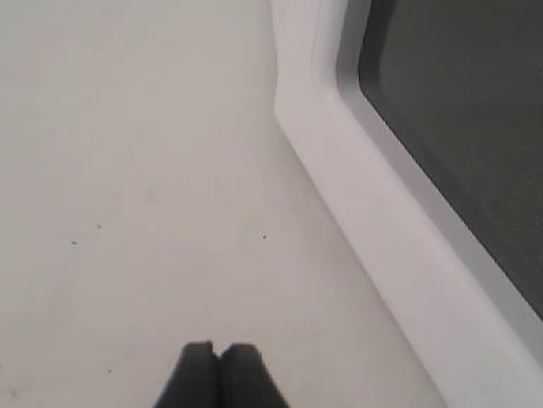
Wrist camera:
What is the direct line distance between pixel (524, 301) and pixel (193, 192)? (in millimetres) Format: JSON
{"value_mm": 177}
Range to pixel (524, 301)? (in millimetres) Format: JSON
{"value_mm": 214}
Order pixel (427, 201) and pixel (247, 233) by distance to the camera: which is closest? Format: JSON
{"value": "pixel (427, 201)"}
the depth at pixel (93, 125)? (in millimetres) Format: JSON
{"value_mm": 378}
